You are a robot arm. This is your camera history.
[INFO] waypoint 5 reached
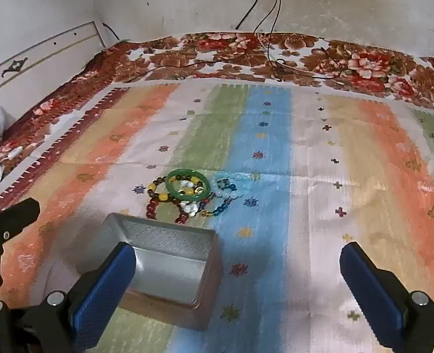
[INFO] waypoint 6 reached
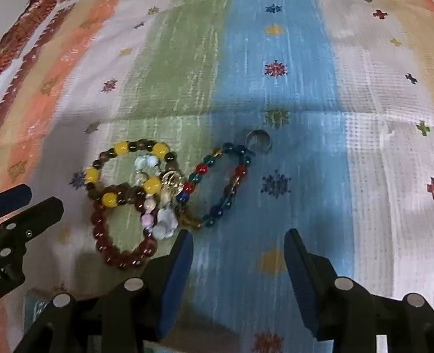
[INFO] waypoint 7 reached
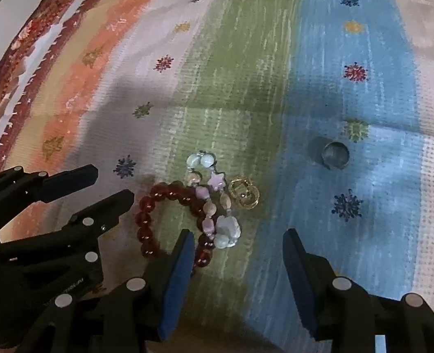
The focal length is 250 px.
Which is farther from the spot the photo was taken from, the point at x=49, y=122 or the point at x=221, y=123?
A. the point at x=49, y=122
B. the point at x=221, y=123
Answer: A.
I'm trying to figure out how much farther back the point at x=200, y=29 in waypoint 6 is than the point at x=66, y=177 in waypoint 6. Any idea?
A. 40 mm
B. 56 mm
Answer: A.
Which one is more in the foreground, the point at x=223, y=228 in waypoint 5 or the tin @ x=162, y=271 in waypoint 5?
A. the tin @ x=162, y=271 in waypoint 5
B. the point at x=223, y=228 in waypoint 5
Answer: A.
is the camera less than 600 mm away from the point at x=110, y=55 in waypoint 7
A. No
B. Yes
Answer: B.
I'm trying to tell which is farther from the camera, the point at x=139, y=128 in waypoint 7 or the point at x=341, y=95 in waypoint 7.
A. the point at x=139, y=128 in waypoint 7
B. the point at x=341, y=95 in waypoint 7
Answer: A.
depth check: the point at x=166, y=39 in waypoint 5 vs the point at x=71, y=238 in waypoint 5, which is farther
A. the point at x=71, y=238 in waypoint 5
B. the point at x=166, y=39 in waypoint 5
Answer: B.
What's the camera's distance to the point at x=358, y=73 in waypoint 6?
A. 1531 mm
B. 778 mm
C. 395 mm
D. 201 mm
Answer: D.
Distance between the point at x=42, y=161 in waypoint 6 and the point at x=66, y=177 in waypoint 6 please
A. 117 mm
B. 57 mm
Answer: B.
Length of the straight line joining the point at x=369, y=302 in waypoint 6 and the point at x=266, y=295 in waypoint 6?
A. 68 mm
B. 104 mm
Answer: B.
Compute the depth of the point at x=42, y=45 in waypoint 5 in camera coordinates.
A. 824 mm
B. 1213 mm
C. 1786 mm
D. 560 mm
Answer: A.
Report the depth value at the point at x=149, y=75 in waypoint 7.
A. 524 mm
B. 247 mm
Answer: B.
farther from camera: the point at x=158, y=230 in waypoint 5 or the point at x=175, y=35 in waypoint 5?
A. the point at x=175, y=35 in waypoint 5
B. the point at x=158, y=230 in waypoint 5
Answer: A.
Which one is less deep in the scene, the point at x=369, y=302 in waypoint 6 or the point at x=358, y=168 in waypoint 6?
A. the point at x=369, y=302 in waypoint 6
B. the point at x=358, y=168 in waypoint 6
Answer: A.
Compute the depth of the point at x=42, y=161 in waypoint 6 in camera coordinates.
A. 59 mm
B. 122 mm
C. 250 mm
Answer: C.
